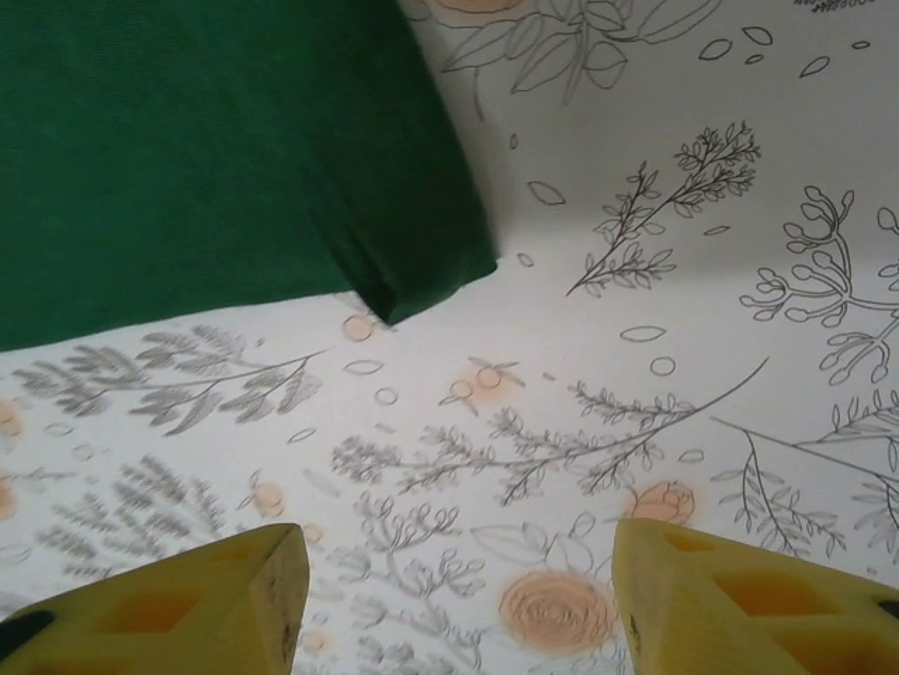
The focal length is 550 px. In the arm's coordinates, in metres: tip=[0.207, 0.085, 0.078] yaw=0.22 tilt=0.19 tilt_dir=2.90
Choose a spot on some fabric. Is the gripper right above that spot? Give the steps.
Fabric: pixel (204, 153)
Where the gripper would land: (496, 378)
Offset right in the image ≈ -0.077 m
Offset up in the image ≈ 0.062 m
Image right, in the arm's axes = (cos(yaw), sin(yaw)) = (cos(0.22), sin(0.22)) = (0.976, 0.218)
Image up, in the arm's axes = (-sin(yaw), cos(yaw)) = (-0.218, 0.976)
Move = offset right × image right + offset up × image up = -0.077 × (0.976, 0.218) + 0.062 × (-0.218, 0.976) = (-0.089, 0.044) m
Goal = tip + move = (0.207, 0.085) + (-0.089, 0.044) = (0.118, 0.129) m
Length of the move = √((-0.089)² + 0.044²) = 0.099 m
Lined up (within 0.02 m)? 0.099 ≥ 0.02, so no
